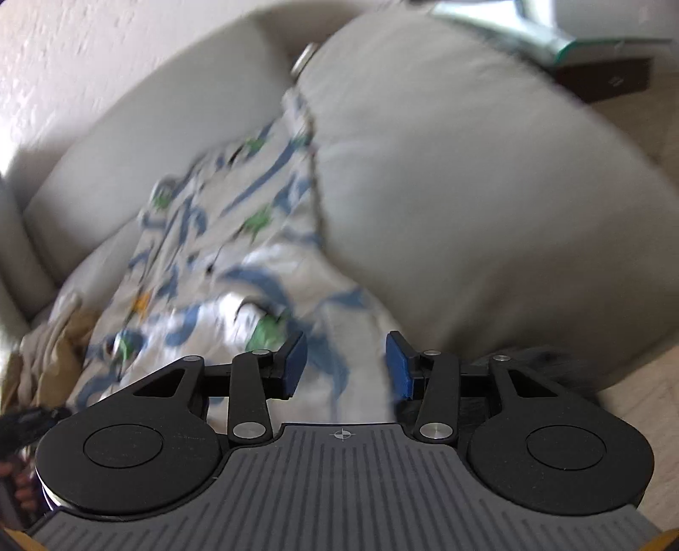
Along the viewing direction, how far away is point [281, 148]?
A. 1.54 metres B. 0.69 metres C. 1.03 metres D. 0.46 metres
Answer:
D
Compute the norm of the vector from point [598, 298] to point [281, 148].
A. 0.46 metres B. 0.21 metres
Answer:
A
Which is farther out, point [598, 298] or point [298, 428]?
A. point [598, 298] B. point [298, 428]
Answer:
A
